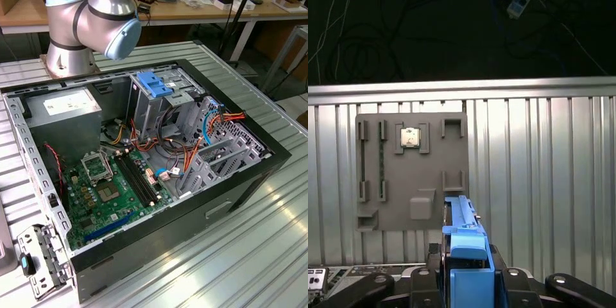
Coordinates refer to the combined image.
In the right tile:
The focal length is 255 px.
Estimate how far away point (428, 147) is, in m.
0.464
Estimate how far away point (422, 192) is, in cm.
46.4
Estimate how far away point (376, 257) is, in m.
0.481
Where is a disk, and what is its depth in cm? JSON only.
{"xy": [459, 215], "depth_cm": 18.6}
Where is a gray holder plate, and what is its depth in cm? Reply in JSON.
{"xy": [412, 174], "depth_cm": 47.0}
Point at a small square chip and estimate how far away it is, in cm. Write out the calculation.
Position in the image: (410, 136)
Opposite edges: (410, 127), (410, 147)
Size in pixels = 147 - 127 = 20 px
Real size ≈ 3.5 cm
Distance from the camera = focal length · real size / size in pixels = 255 · 3.5 / 20 = 44.6 cm
